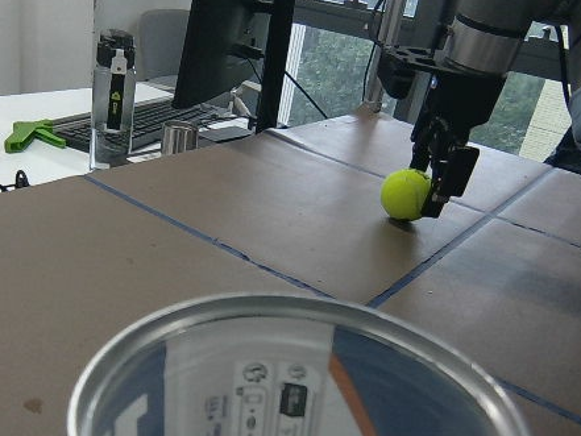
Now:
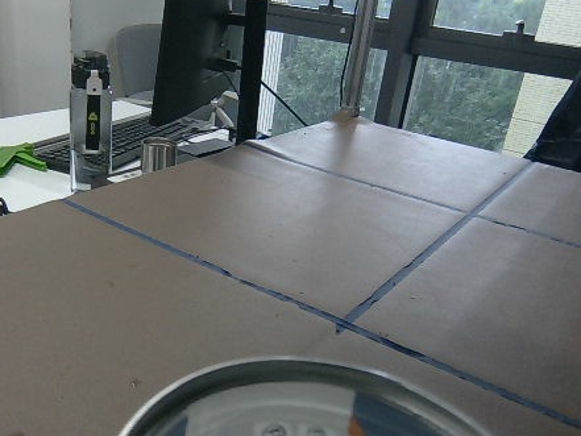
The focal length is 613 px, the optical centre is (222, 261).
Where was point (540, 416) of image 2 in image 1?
[555, 416]
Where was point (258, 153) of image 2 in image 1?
[279, 142]
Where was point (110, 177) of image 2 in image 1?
[129, 157]
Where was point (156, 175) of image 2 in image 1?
[176, 158]
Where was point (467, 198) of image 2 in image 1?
[487, 199]
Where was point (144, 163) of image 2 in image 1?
[164, 146]
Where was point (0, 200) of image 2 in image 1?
[21, 173]
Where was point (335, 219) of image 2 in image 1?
[354, 211]
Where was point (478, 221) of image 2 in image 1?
[498, 222]
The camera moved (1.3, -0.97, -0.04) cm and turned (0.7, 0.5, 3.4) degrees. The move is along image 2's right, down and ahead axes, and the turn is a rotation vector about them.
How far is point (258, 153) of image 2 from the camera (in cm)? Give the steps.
Same point in image 1: (279, 142)
Lens distortion: small
Without the rotation = (279, 142) rotated by (-0.7, -0.5, -3.4) degrees = (267, 147)
Parallax in x = 267 - 258 = 9 px, too small to triangulate
Depth ≈ 102.9 cm
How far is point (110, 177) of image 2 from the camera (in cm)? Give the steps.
Same point in image 1: (129, 157)
Lens distortion: small
Without the rotation = (129, 157) rotated by (-0.7, -0.5, -3.4) degrees = (118, 170)
Parallax in x = 118 - 110 = 8 px, too small to triangulate
Depth ≈ 95.2 cm
